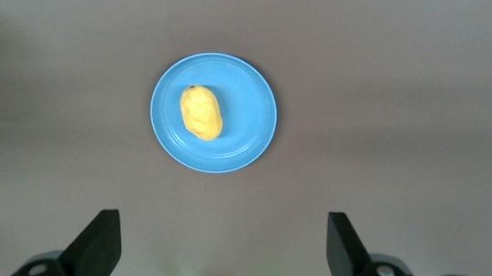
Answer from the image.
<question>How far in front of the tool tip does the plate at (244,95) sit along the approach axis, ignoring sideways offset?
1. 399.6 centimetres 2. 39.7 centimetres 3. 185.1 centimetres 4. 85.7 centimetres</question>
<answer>2</answer>
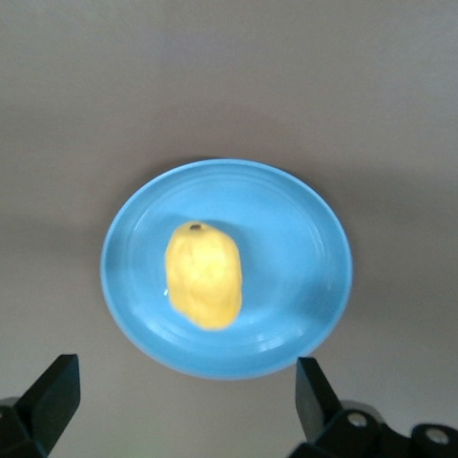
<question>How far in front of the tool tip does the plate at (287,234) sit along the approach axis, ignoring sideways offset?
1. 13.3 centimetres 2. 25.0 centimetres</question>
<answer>1</answer>
